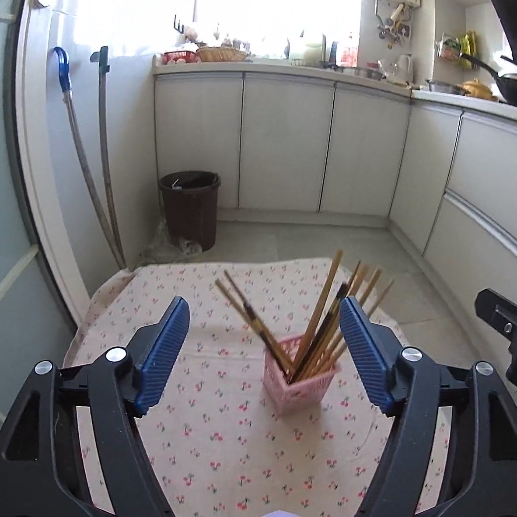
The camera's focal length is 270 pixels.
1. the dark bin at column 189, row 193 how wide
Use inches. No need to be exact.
8 inches.
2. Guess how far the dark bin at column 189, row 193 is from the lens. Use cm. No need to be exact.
95 centimetres.
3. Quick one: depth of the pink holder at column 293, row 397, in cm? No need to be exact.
29 centimetres.
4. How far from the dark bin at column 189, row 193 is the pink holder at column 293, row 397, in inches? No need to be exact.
32 inches.
